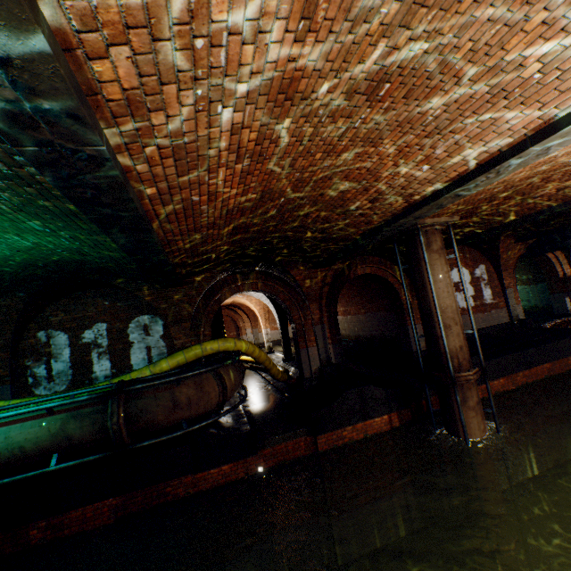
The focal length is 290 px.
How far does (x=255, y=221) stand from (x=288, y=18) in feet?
12.7

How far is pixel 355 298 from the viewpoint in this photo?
1728 centimetres

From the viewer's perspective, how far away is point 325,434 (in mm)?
8406

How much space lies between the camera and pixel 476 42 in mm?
2301

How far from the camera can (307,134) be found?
315 centimetres

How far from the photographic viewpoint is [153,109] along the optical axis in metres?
2.12

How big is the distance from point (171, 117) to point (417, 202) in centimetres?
435

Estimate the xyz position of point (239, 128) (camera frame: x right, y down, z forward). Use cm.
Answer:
(-44, -150, 273)

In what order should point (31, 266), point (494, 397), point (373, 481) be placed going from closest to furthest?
1. point (31, 266)
2. point (373, 481)
3. point (494, 397)

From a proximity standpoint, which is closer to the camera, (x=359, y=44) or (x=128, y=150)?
(x=359, y=44)

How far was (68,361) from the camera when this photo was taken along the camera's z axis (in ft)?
29.1

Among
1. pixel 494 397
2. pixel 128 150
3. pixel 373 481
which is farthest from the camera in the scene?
pixel 494 397

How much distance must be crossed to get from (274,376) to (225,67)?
9.79 meters

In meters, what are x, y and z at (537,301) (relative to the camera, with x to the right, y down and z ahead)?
(15.05, 0.93, 17.05)

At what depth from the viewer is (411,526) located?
8703 mm

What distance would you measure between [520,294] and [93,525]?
2281 cm

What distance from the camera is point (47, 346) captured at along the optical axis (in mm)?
8789

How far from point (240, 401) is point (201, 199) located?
512 centimetres

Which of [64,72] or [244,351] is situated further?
[244,351]

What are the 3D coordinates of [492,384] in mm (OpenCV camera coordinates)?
(7470, 3550, 10281)

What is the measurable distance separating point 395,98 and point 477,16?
807mm

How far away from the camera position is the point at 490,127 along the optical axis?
326cm
